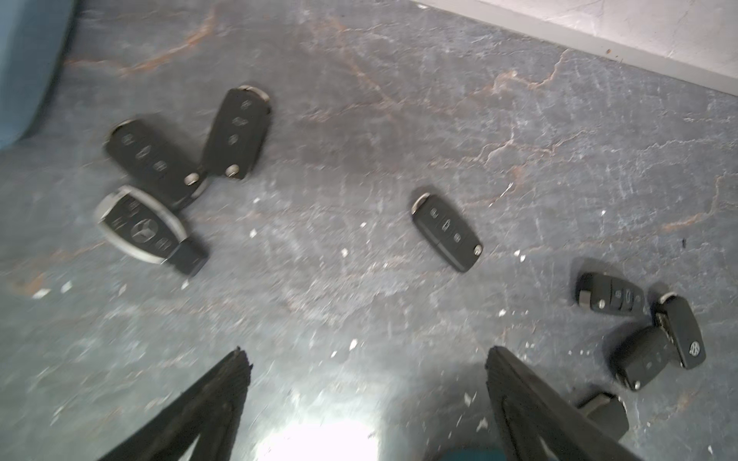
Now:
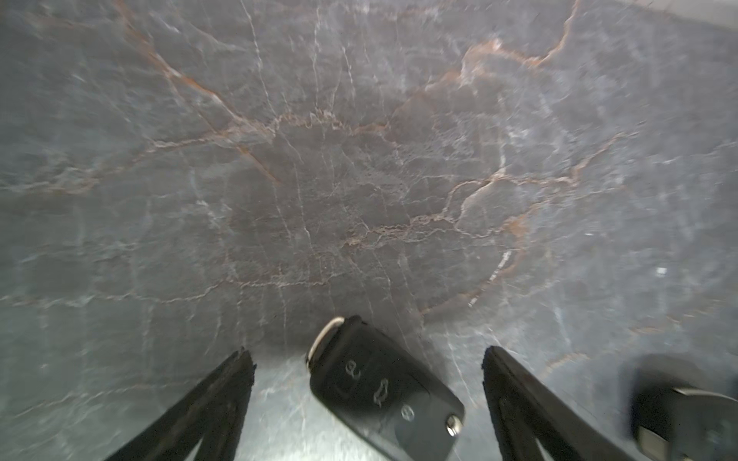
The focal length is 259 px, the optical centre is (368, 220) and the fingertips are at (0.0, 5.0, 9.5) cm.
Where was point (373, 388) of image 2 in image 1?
[442, 223]
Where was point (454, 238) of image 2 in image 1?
[483, 171]
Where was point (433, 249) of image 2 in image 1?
[472, 174]
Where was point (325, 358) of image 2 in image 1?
[420, 209]
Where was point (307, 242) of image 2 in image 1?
[412, 160]
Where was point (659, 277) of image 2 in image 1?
[602, 216]
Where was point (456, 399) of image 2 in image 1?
[480, 242]
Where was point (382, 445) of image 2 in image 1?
[443, 249]
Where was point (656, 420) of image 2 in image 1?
[586, 283]
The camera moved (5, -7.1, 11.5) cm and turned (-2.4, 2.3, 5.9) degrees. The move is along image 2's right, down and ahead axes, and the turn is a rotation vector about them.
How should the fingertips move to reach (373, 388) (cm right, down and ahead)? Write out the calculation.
Match in image 1: (442, 223)
Lens distortion: small
Corrected for the turn = (442, 223) rotated by (2.4, -2.3, -5.9) degrees = (430, 205)
Shift in y = 205 - 388 = -183 px
Pixels from centre = 205 - 220 = -15 px
Depth = (focal length × move down - pixels from centre × move ahead) / shift = (259 × (-7.1) - (-15) × 11.5) / (-183) = (-1838.9 - (-172.5)) / (-183) = -1666.4 / (-183) = 9.1 cm
Right of the camera ≈ 0.2 cm
Down from the camera ≈ 5.6 cm
From the fingertips = (right, down, depth) - fingertips = (0.2, 5.6, 9.1) - (0.0, 5.0, 9.5) = (0.2, 0.6, -0.4) cm
Would the fingertips close on that exact spot? yes
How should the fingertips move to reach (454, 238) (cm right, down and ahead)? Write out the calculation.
Match in image 1: (483, 171)
Lens distortion: small
Corrected for the turn = (483, 171) rotated by (2.4, -2.3, -5.9) degrees = (466, 150)
Shift in y = 150 - 238 = -88 px
Pixels from centre = 150 - 220 = -70 px
Depth = (focal length × move down - pixels from centre × move ahead) / shift = (259 × (-7.1) - (-70) × 11.5) / (-88) = (-1838.9 - (-805)) / (-88) = -1033.9 / (-88) = 11.7 cm
Right of the camera = (x - centre x) × depth / focal length = (454 - 368) × 11.7 / 259 = 3.9 cm
Down from the camera = (y - centre y) × depth / focal length = (238 - 220) × 11.7 / 259 = 0.8 cm
From the fingertips = (right, down, depth) - fingertips = (3.9, 0.8, 11.7) - (0.0, 5.0, 9.5) = (3.9, -4.2, 2.2) cm
Would the fingertips close on that exact spot? no
